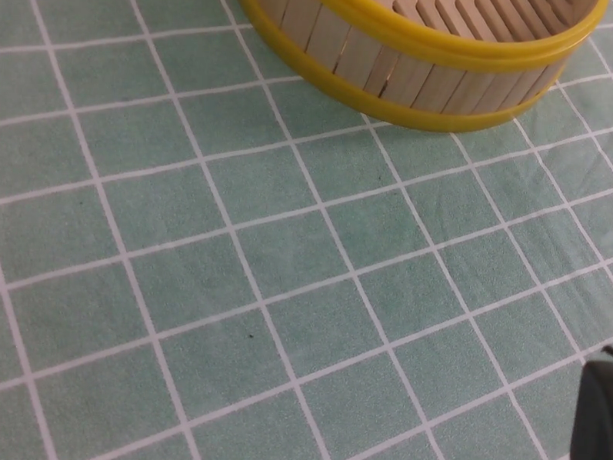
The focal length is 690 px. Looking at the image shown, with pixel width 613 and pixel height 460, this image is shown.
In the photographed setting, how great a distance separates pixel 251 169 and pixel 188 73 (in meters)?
0.064

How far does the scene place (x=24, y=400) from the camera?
0.273 m

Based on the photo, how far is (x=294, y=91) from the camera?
38.2cm

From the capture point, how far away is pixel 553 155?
40.7 centimetres

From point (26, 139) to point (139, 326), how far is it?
4.04 inches

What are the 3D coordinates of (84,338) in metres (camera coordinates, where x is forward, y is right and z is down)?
(0.290, -0.088, 0.044)

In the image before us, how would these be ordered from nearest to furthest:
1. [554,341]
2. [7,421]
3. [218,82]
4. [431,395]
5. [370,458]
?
1. [7,421]
2. [370,458]
3. [431,395]
4. [554,341]
5. [218,82]

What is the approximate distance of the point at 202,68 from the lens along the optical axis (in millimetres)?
374

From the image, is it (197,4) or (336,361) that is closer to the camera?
(336,361)

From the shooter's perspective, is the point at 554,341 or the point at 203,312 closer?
the point at 203,312

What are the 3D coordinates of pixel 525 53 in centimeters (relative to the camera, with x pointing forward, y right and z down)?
(34.9, 11.2, -9.1)

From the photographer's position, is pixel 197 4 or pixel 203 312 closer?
pixel 203 312

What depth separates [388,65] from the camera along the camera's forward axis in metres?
0.353

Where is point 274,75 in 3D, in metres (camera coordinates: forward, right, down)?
(0.384, -0.017, -0.085)

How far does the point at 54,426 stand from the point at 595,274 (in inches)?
10.85

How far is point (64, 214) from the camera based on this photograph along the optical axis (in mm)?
314

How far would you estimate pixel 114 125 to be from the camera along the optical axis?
343 millimetres

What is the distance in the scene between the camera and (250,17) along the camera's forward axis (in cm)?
39.6

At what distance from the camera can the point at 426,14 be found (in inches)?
15.44

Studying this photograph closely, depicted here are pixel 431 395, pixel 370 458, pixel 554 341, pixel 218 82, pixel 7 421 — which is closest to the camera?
pixel 7 421

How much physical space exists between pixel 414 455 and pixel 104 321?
0.142 m

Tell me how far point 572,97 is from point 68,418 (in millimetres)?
348

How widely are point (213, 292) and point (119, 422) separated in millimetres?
66
